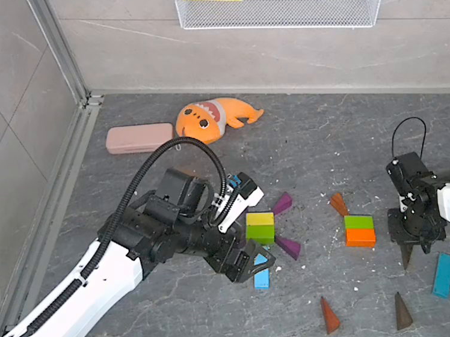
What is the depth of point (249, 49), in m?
1.158
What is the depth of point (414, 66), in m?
1.196
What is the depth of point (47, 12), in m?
1.039
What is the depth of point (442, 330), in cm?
83.3
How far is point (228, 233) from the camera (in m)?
0.663
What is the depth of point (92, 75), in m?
1.228
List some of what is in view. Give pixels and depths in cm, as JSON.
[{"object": "dark brown wedge block", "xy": [403, 318], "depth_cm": 82.0}, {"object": "orange brown wedge block", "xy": [336, 201], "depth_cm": 99.1}, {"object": "purple wedge block", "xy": [292, 248], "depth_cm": 92.3}, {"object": "reddish brown wedge block", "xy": [332, 321], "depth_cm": 82.5}, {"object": "small teal block", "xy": [445, 261], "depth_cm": 91.0}]
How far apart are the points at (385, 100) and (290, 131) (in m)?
0.290
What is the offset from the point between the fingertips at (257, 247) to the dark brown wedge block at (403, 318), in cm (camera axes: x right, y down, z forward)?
27.3, 15.0, 6.5
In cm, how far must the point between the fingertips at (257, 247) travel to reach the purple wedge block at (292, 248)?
18.9
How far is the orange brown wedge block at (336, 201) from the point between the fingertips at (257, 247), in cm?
29.6
